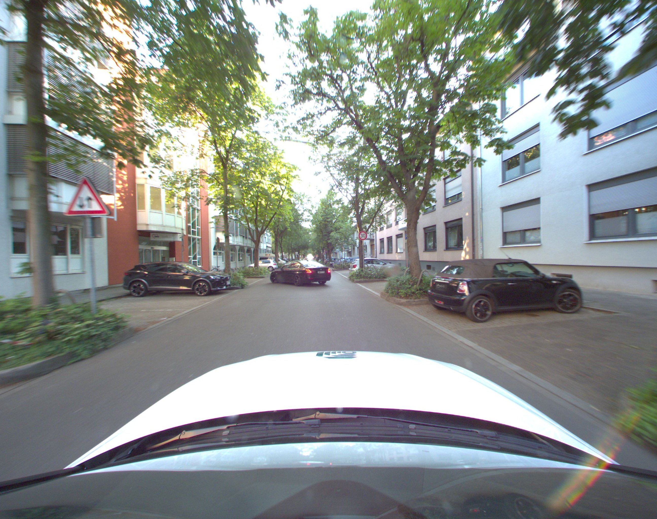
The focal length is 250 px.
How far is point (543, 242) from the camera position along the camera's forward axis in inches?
390

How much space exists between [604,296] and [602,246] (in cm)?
185

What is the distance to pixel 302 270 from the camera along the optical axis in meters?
13.6

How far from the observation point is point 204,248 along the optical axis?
24771 millimetres

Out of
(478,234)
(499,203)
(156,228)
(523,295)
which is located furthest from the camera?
(156,228)

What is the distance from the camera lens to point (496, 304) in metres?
5.80

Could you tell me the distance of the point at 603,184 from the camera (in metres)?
7.94

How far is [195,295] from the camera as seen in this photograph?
1114 centimetres

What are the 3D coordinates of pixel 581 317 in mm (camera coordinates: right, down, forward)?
(5396, 1285, 5349)

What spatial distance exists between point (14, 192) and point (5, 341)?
28.9 feet

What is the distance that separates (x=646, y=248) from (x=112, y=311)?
532 inches

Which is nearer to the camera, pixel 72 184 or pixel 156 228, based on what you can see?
pixel 72 184

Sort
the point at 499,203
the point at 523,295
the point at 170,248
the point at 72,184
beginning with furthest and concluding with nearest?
the point at 170,248 > the point at 499,203 > the point at 523,295 > the point at 72,184

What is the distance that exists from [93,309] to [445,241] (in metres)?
17.8

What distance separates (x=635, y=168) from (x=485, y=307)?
6.41m

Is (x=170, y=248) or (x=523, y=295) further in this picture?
(x=170, y=248)

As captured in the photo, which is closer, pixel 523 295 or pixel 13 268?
pixel 523 295

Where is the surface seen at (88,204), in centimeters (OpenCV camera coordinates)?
(-482, -104, 485)

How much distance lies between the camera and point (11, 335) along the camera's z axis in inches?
148

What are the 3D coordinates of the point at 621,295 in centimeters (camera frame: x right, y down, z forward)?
(824, 107, 702)

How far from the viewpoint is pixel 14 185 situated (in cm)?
867

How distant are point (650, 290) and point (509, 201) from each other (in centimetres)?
585

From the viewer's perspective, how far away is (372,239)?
37.1 meters
